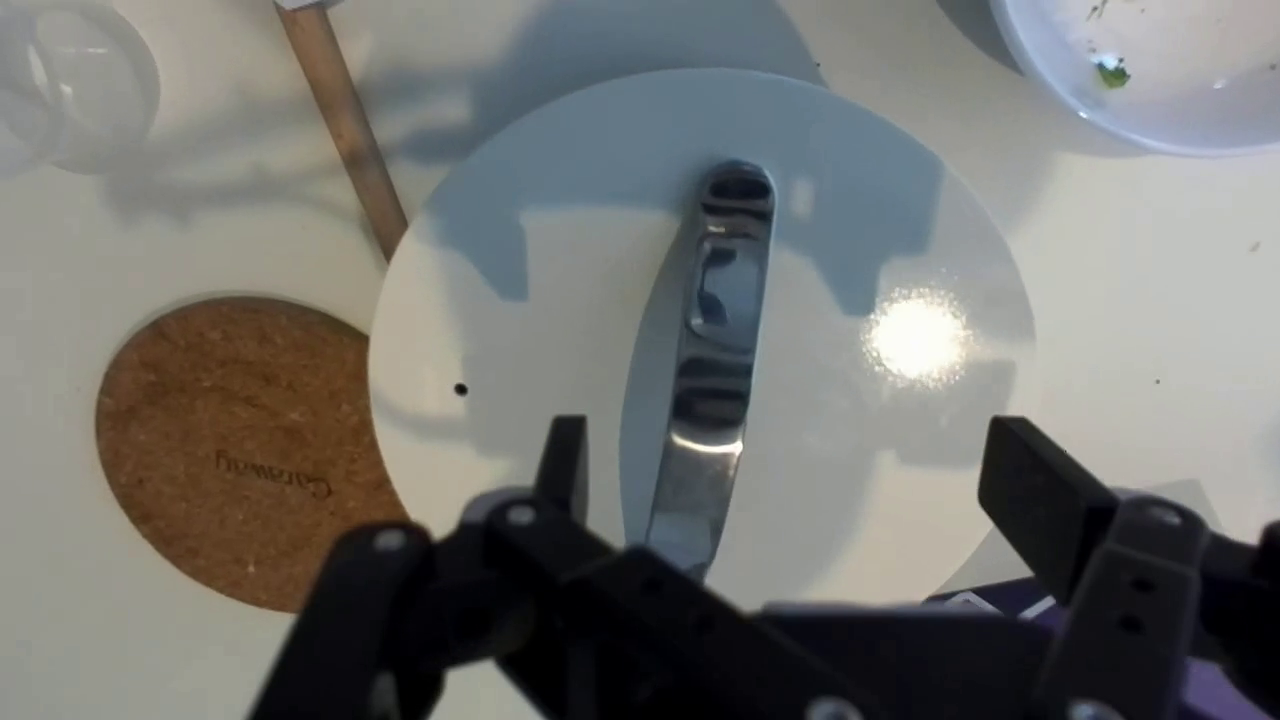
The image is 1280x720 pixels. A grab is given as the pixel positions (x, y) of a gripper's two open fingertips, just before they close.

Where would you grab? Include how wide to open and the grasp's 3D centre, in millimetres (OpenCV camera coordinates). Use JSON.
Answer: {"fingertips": [[635, 346], [783, 366]], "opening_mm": 43, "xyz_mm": [18, -2, 212]}

